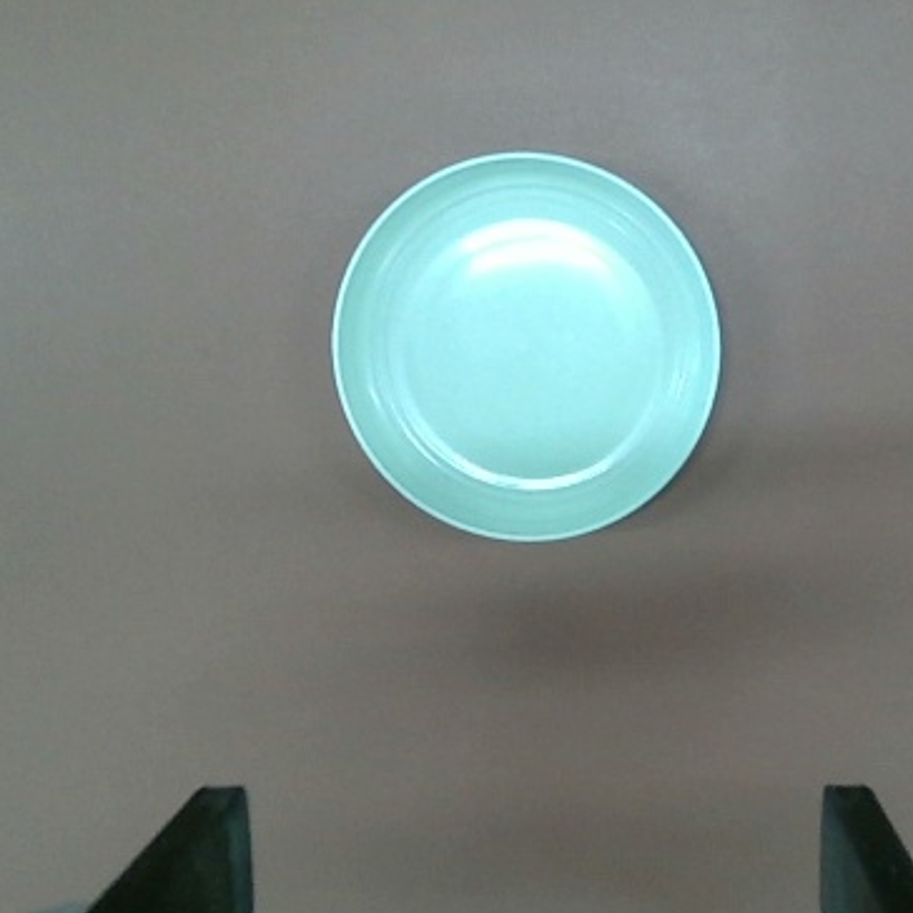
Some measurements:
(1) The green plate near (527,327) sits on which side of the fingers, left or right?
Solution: Should be left.
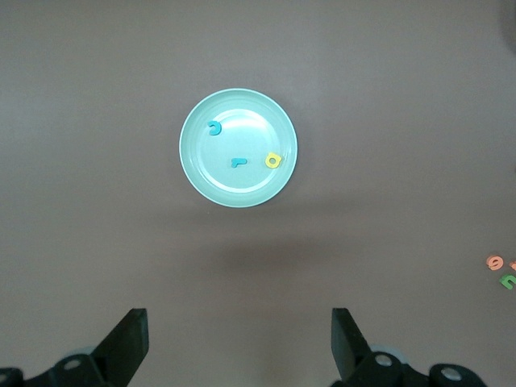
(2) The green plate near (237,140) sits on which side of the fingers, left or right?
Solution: Should be left.
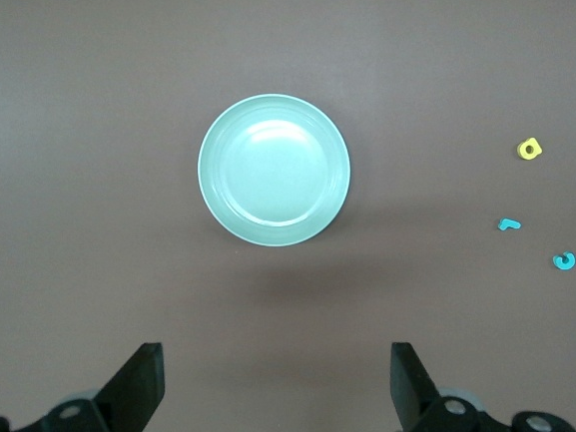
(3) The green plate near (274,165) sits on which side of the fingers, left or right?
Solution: Should be left.
